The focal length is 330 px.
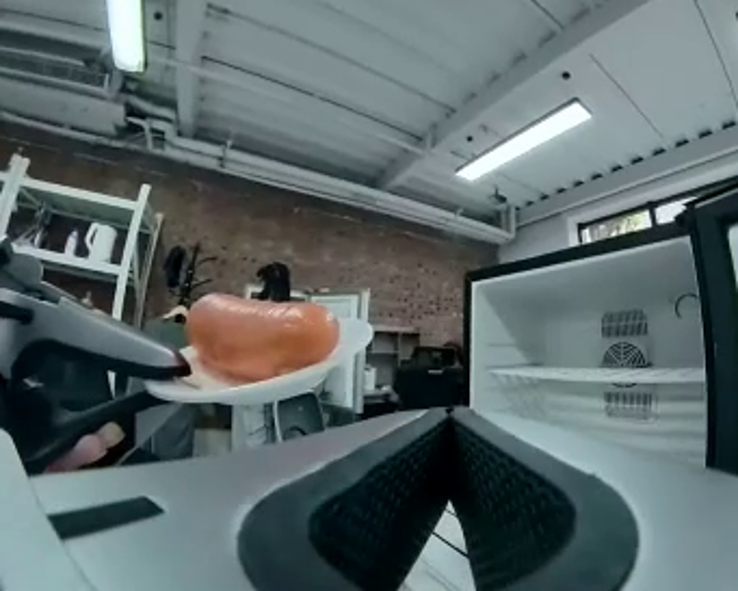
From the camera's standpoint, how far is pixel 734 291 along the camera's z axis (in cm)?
16.1

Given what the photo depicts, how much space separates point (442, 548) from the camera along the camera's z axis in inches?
20.08

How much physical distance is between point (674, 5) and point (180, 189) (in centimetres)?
389.6

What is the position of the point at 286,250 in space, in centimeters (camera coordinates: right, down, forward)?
(-78.6, -41.8, 312.8)

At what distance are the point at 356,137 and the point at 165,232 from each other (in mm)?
1880

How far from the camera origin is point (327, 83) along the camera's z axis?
2.166 meters

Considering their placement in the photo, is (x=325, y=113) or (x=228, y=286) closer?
(x=325, y=113)

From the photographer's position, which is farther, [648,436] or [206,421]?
[206,421]

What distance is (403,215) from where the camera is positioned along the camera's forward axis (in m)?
3.489

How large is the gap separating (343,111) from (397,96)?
494mm

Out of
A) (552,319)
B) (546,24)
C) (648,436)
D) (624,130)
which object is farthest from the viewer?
(624,130)

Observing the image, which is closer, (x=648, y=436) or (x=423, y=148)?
(x=648, y=436)

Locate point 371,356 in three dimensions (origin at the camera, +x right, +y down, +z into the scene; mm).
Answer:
(13, 605, 3304)

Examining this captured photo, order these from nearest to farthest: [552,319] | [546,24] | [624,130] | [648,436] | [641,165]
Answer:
[648,436] → [552,319] → [546,24] → [624,130] → [641,165]

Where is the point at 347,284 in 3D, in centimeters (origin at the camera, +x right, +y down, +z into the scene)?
(-22.0, -10.6, 333.8)

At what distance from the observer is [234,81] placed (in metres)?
2.010

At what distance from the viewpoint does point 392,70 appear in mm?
1948

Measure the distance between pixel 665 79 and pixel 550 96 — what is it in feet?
2.911

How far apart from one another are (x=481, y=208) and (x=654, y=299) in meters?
3.815

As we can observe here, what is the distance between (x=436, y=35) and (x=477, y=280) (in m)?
1.866

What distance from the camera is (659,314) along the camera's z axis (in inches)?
16.27

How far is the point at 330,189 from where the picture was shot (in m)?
3.062

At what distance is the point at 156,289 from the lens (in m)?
2.642
